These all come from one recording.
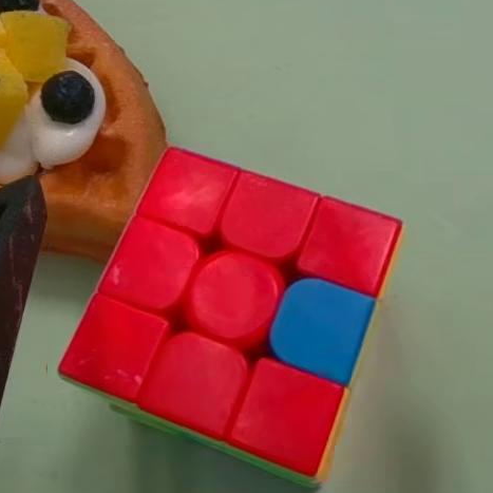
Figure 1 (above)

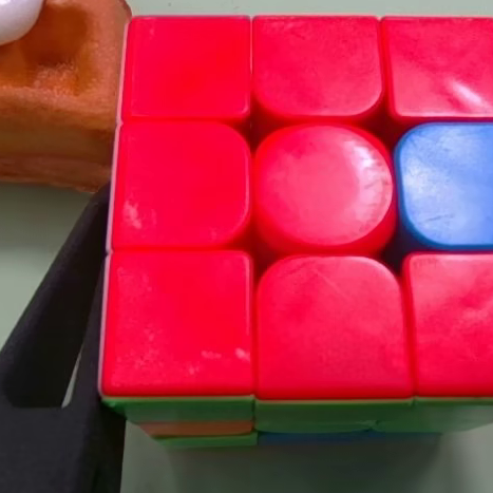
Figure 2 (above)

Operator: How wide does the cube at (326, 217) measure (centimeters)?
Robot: 1.9
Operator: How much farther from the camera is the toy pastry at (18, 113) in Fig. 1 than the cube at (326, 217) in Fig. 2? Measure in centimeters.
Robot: 7.8
